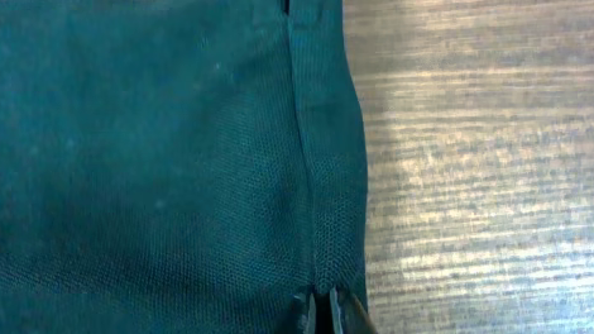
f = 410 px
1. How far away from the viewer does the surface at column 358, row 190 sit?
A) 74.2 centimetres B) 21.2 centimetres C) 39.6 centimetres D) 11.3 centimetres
D)
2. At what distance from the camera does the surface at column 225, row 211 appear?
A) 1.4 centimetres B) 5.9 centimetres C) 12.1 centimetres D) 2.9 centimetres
C)
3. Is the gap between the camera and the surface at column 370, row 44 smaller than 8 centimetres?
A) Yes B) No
B)
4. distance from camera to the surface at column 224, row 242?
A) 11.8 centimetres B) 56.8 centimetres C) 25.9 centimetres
A)
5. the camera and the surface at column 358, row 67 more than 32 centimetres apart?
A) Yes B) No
B)
